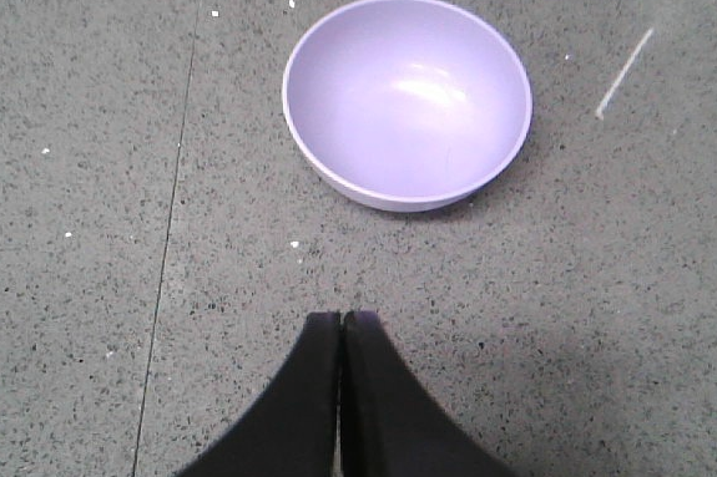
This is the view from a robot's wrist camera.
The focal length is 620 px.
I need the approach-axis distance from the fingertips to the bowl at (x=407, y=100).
27.3 centimeters forward.
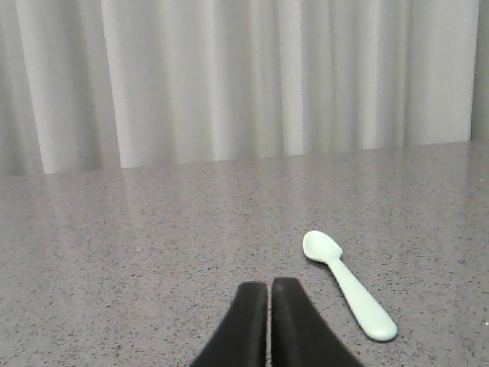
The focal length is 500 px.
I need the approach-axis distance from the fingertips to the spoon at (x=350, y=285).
21.9 centimeters forward.
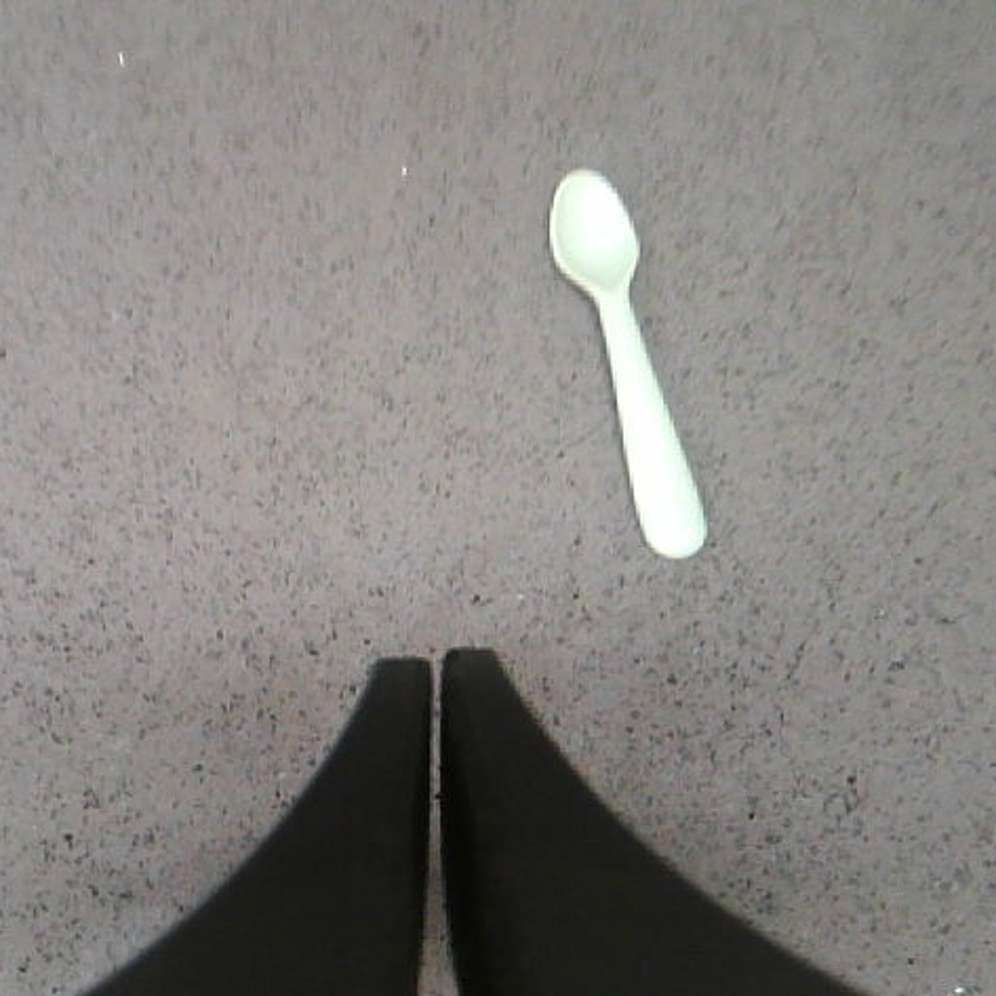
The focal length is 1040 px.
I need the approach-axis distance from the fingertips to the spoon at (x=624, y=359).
25.9 centimeters forward.
